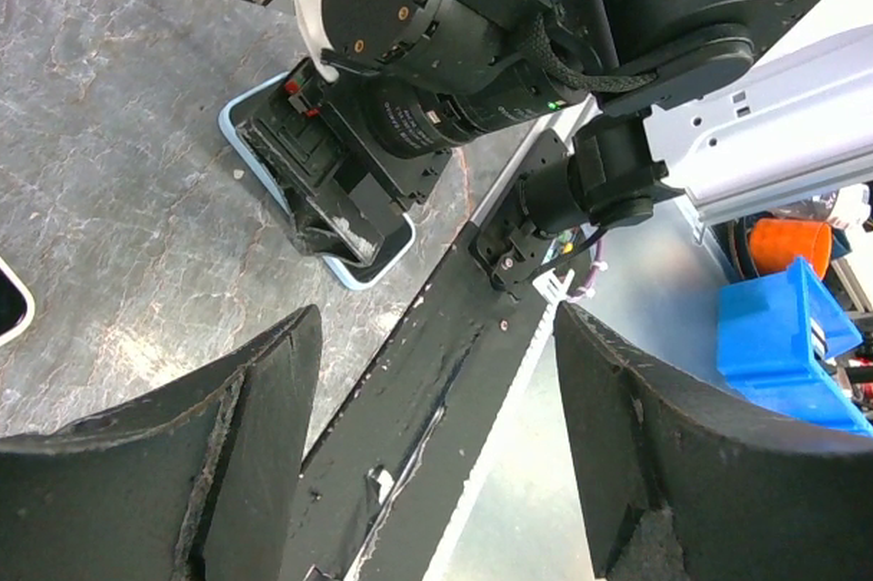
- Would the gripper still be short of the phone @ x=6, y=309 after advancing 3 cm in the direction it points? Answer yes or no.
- Yes
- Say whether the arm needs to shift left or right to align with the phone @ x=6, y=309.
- Left
